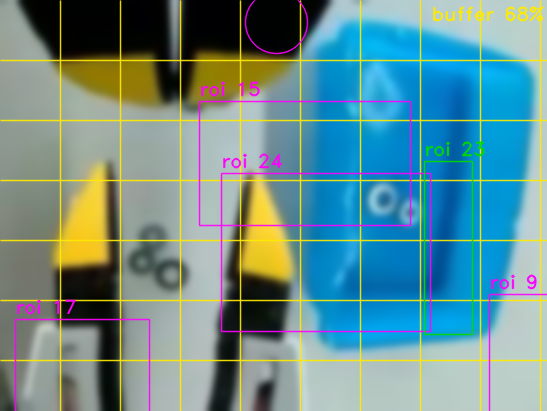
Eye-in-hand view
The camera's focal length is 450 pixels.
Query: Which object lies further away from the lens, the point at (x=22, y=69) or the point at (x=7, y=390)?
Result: the point at (x=7, y=390)
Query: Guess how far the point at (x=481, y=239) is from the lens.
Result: 267 millimeters
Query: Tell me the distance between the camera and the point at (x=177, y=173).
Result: 242 millimeters
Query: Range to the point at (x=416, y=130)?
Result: 266 millimeters
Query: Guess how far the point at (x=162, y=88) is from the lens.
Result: 106 millimeters
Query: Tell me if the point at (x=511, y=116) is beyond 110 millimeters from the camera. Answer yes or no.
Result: yes
